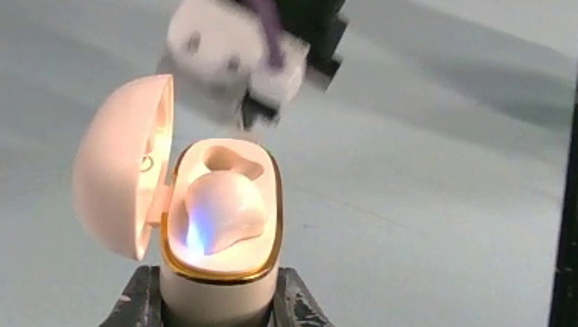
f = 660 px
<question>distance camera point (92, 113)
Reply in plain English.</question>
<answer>Depth: 520 mm.</answer>
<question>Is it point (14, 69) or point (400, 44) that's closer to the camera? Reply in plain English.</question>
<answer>Point (14, 69) is closer to the camera.</answer>
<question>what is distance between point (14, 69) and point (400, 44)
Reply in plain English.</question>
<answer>I'd say 341 mm.</answer>
